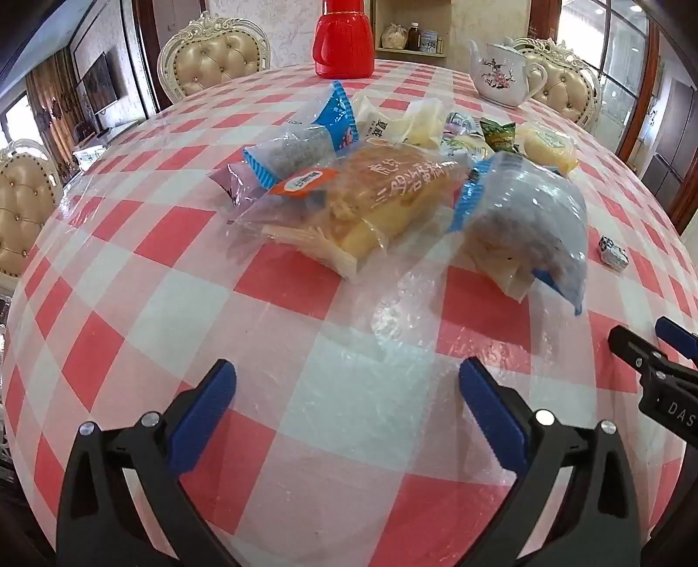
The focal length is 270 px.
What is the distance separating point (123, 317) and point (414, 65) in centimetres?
99.1

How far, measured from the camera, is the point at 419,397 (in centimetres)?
10.8

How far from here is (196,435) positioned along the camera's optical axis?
68 mm

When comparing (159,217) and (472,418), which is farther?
(159,217)

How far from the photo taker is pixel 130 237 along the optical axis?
17.3cm

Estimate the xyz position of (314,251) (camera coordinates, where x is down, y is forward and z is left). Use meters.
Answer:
(-0.017, 0.129, 0.016)

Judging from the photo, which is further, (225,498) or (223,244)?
(223,244)

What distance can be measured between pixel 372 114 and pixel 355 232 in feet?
0.468

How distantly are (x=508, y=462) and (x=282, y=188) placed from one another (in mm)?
150

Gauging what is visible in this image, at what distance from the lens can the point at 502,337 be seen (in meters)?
0.123

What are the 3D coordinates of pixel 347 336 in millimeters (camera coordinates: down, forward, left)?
(23, 126, 0)

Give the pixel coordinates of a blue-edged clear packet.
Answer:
(524, 218)

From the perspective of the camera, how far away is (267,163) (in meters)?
0.141

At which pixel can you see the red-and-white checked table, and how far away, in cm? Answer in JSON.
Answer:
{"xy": [131, 244], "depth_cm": 16.8}

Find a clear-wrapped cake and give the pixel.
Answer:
(371, 196)

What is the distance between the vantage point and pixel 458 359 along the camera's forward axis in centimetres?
11.7

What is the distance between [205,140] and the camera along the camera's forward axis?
0.280 m

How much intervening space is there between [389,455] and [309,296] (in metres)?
0.087

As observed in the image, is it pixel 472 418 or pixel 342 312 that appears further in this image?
pixel 342 312

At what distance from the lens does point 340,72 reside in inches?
17.61
